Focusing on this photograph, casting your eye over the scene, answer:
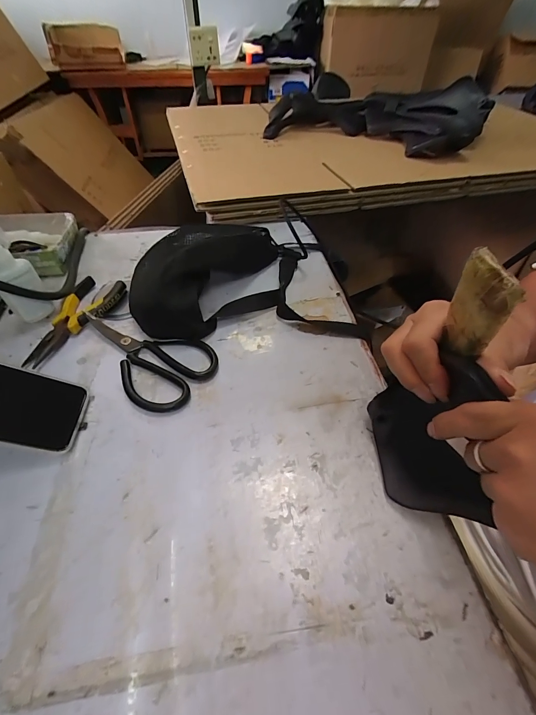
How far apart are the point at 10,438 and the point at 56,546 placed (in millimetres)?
101

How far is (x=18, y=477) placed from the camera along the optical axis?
0.296 metres

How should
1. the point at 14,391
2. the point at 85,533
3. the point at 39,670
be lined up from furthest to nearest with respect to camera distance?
1. the point at 14,391
2. the point at 85,533
3. the point at 39,670

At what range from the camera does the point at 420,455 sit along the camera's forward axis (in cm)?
28.4

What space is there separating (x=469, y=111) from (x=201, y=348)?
33.06 inches

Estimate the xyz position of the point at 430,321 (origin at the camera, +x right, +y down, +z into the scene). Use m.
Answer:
(0.130, -0.028, 0.258)

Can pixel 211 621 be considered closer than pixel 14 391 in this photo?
Yes

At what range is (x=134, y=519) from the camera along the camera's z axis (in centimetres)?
27.4

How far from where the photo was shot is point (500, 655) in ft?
0.722

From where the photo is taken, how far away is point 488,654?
22.0cm

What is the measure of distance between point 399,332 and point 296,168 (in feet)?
2.223

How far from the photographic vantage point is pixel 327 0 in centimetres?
193.4

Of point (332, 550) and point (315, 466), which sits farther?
point (315, 466)

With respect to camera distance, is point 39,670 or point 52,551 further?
point 52,551

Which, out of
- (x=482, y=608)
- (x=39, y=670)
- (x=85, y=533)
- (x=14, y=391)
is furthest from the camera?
(x=14, y=391)

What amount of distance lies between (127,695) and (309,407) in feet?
0.829

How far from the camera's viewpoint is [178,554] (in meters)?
0.257

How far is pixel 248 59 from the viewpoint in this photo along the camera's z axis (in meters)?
2.175

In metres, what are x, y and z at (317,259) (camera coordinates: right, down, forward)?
(0.081, -0.158, 0.525)

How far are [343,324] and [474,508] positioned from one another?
0.244m

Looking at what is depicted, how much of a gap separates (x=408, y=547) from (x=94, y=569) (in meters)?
0.248

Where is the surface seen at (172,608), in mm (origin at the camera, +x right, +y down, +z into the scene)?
(-69, 182, 235)

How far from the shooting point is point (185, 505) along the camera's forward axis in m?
0.282
